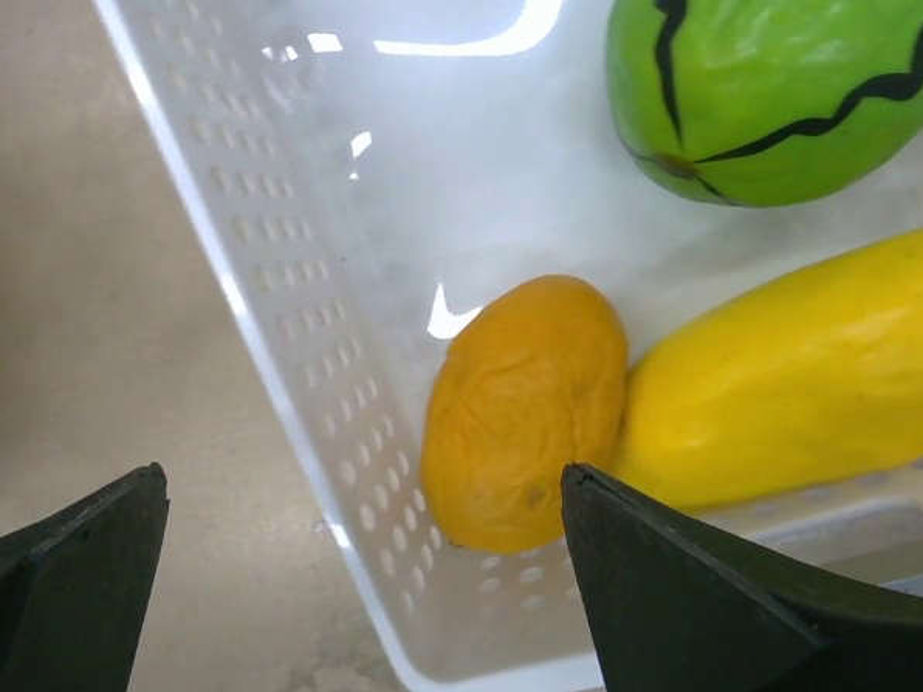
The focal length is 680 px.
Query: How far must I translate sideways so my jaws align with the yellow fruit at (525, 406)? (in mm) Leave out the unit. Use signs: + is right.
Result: +44
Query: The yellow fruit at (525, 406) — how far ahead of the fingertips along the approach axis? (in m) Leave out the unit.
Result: 0.04
